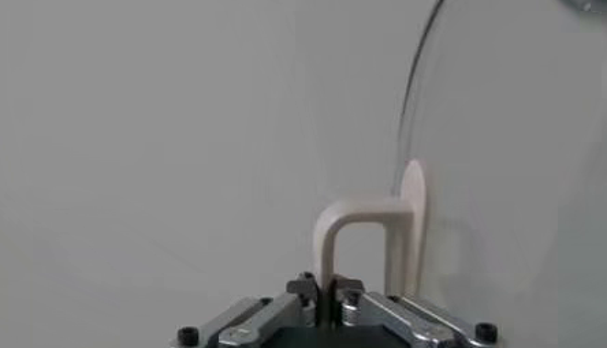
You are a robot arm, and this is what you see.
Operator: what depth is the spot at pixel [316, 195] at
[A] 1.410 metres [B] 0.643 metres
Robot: B
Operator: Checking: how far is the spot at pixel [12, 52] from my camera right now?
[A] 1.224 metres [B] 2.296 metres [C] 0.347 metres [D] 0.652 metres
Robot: D
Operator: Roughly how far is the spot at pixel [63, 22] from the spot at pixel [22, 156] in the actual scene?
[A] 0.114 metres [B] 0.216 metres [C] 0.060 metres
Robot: B
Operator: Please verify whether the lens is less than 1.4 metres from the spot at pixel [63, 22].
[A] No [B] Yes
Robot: B
